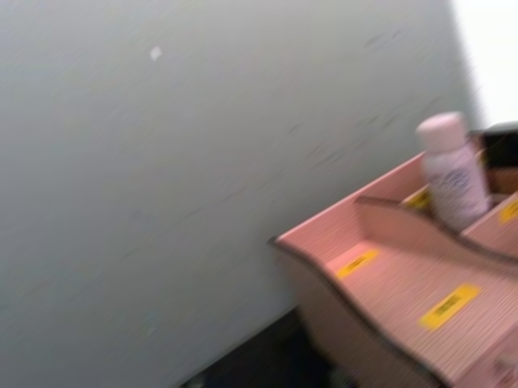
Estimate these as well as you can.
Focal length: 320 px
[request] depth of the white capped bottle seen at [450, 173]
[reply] About 30.6 cm
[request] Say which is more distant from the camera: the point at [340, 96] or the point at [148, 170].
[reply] The point at [340, 96]
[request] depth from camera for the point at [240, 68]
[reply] About 36.2 cm
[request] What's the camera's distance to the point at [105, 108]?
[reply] About 32.5 cm
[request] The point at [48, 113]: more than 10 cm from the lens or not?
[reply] Yes
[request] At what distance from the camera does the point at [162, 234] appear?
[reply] About 36.8 cm
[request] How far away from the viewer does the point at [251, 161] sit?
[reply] About 38.8 cm
